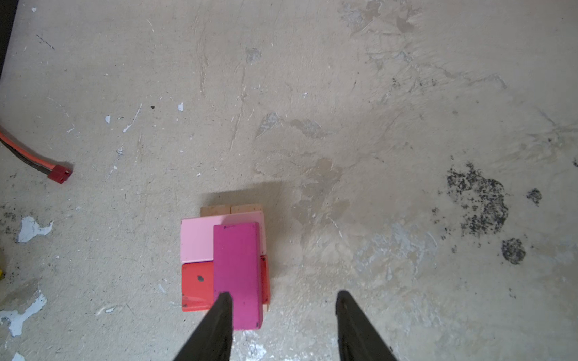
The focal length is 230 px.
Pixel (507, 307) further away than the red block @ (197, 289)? yes
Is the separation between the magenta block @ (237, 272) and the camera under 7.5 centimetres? no
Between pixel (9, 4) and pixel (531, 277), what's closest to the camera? pixel (531, 277)
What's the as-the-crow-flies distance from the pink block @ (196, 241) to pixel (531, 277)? 25.8 centimetres
